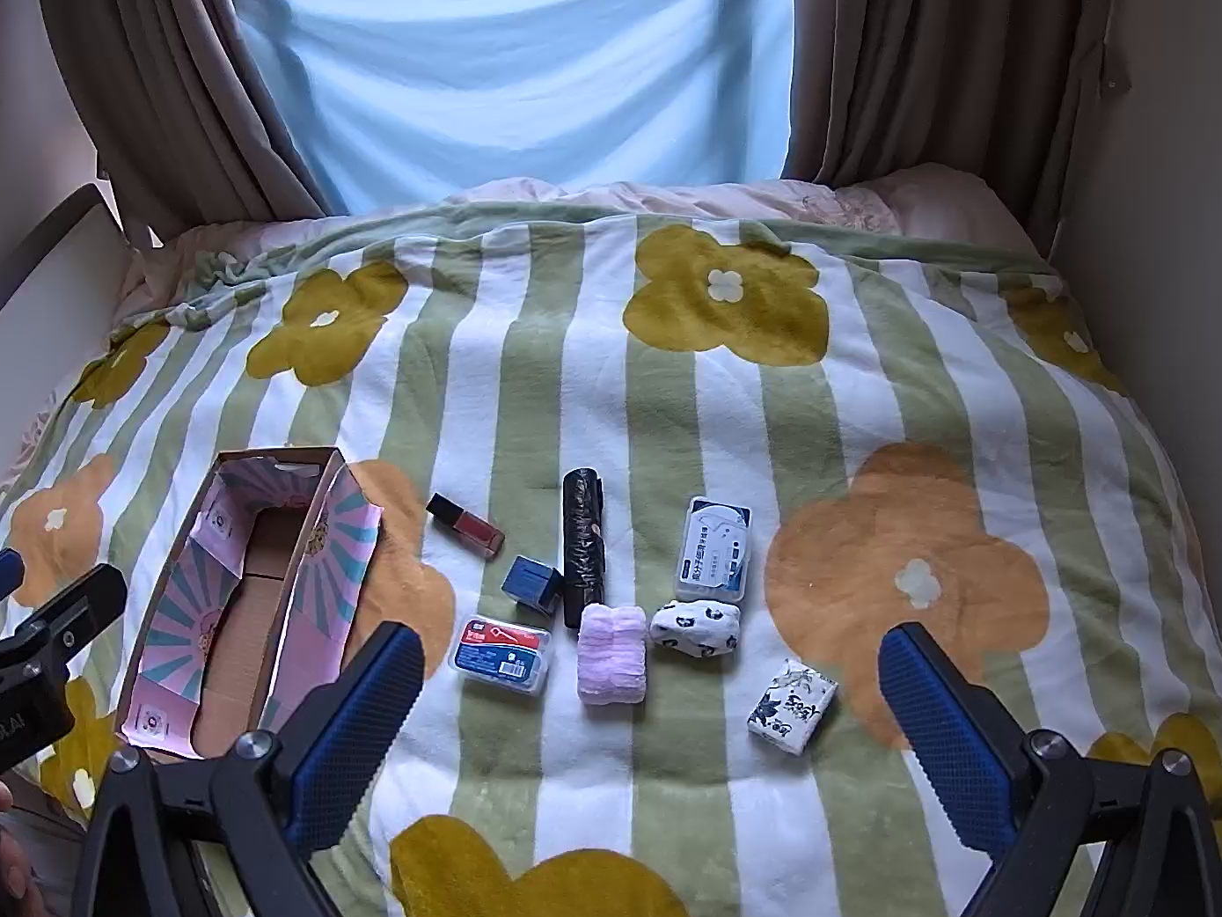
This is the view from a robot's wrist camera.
<question>I'm curious how wide the pink cloth is. Answer in cm. Return JSON.</question>
<answer>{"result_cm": 4.7}</answer>
<question>Can you tell me which is farther away, the pink cloth or the black tube? Return JSON.</question>
<answer>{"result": "black tube"}</answer>
<question>what is distance between the pink cloth located at [611, 634] and the cardboard box located at [253, 602]
Answer in cm. Return JSON.</question>
<answer>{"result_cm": 34.7}</answer>
<question>How much is the distance from the small blue box located at [532, 582] to the black tube located at [581, 482] in cm? Return JSON.</question>
<answer>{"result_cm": 10.0}</answer>
